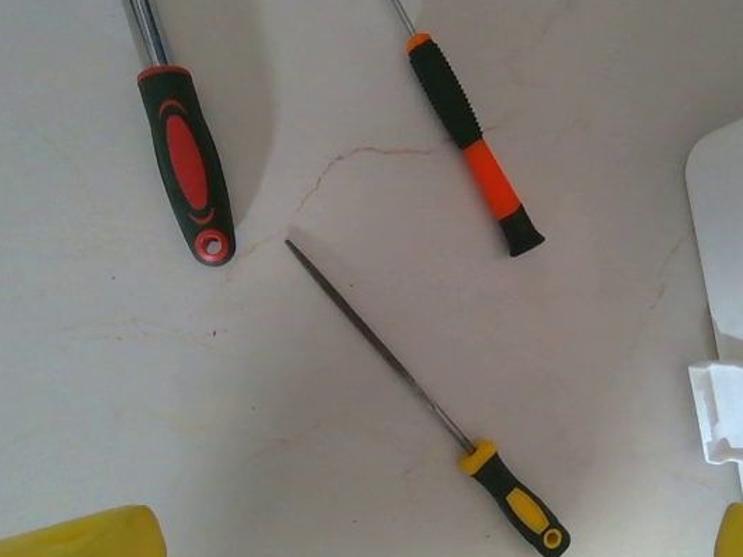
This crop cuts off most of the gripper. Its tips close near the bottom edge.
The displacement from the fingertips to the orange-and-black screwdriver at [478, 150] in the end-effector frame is 1.7cm to the right, 4.1cm up and 15.9cm forward.
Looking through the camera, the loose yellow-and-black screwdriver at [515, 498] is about 22.6cm away.
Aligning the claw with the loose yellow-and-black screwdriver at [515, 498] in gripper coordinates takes 3.3cm to the right and 8.9cm down.
